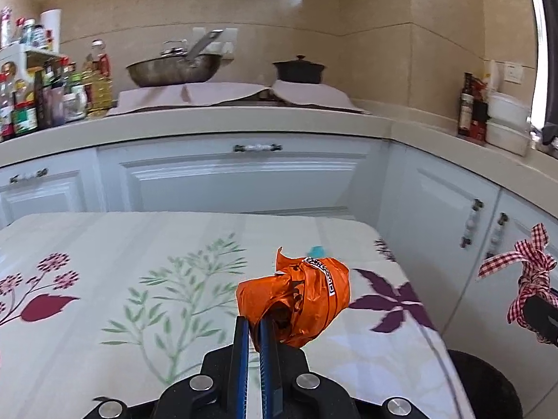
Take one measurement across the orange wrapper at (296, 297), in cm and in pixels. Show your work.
True size ≈ 3.1 cm
Edge pixels: (275, 273), (324, 328)
Size in the image = sqrt((324 - 275)^2 + (328 - 273)^2) = 74 px
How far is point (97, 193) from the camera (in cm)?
64.2
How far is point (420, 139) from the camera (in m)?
0.625
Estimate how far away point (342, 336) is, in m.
0.271
